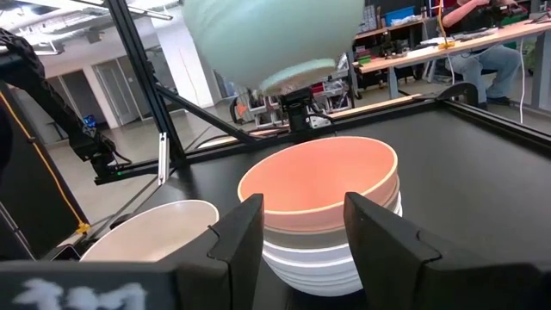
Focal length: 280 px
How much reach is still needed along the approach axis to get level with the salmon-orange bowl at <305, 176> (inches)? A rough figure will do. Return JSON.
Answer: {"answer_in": 8}
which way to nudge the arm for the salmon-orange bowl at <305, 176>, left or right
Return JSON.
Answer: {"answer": "right"}
